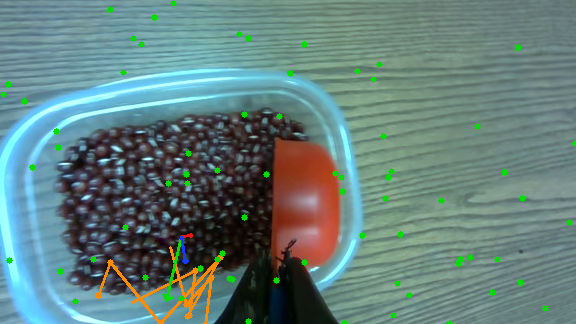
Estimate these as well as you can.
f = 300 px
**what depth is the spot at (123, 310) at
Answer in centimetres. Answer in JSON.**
{"estimate_cm": 19.3}

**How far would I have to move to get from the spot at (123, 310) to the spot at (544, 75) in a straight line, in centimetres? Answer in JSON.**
{"estimate_cm": 41.0}

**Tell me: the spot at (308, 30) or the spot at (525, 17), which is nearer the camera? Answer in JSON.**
{"estimate": "spot at (308, 30)"}

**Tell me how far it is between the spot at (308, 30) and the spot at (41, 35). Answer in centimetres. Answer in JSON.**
{"estimate_cm": 17.9}

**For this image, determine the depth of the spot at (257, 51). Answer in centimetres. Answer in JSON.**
{"estimate_cm": 22.0}

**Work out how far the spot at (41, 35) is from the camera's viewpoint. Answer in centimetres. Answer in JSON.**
{"estimate_cm": 18.6}

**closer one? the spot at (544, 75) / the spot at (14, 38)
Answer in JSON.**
{"estimate": "spot at (14, 38)"}

